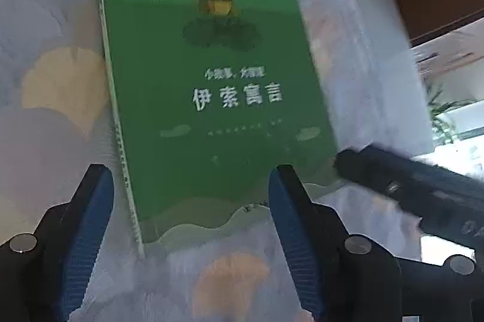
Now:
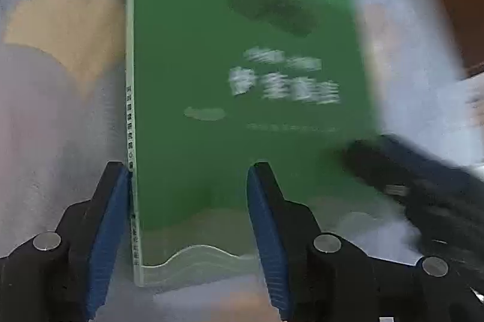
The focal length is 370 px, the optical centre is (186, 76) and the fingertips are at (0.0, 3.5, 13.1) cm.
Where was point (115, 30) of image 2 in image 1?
[101, 80]
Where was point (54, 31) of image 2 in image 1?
[57, 91]
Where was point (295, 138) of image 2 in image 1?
[248, 135]
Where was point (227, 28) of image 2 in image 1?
[185, 59]
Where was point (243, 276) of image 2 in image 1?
[220, 240]
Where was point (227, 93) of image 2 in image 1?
[190, 111]
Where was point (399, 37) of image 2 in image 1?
[338, 29]
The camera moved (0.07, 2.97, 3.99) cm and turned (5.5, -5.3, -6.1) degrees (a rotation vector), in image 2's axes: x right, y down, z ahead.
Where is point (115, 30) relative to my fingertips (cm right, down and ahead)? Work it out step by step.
In image 1: (101, 80)
Lens distortion: small
Without the rotation = (101, 80) rotated by (-5.5, 5.3, 6.1) degrees = (134, 108)
Parallax in y = 108 - 30 = 78 px
Pixels from centre = 108 - 76 = 32 px
Depth = (focal length * move down - pixels from centre * move ahead) / parallax = (370 * 2.97 - 32 * 3.99) / 78 = (1098.9 - 127.68) / 78 = 971.22 / 78 = 12.5 cm
Right of the camera = (x - centre x) * depth / focal length = (115 - 186) * 12.5 / 370 = -2.4 cm
Down from the camera = (y - centre y) * depth / focal length = (30 - 76) * 12.5 / 370 = -1.6 cm
Offset = (right, down, depth) - fingertips = (-2.4, -1.6, 12.5) - (0.0, 3.5, 13.1) = (-2.4, -5.1, -0.6) cm
Between the fingers? no
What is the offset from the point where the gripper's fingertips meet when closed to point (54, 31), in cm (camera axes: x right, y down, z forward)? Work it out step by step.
In image 1: (57, 91)
Lens distortion: small
Without the rotation = (57, 91) rotated by (-5.5, 5.3, 6.1) degrees = (91, 114)
Parallax in y = 114 - 31 = 83 px
Pixels from centre = 114 - 76 = 38 px
Depth = (focal length * move down - pixels from centre * move ahead) / parallax = (370 * 2.97 - 38 * 3.99) / 83 = (1098.9 - 151.62) / 83 = 947.28 / 83 = 11.4 cm
Right of the camera ~ -4.3 cm
Down from the camera ~ -1.5 cm
Offset = (right, down, depth) - fingertips = (-4.3, -1.5, 11.4) - (0.0, 3.5, 13.1) = (-4.3, -5.0, -1.7) cm
Between the fingers? no
